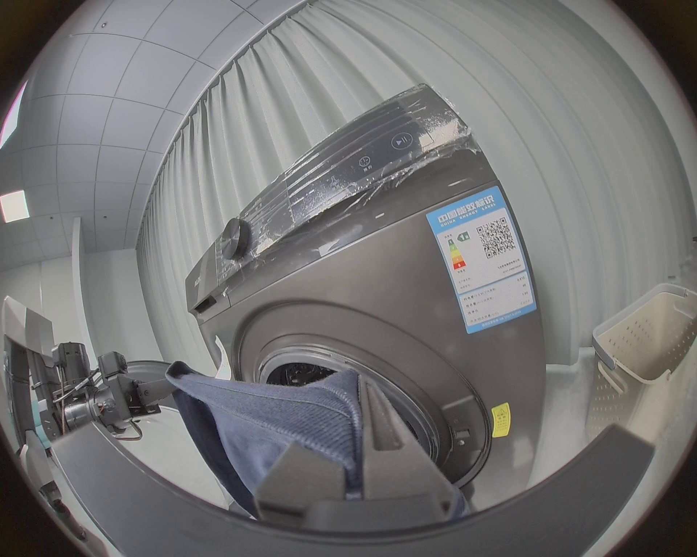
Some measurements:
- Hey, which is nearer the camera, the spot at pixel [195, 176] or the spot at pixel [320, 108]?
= spot at pixel [320, 108]
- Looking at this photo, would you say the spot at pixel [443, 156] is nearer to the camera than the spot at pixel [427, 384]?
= yes
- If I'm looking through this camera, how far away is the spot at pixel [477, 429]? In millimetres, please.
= 156
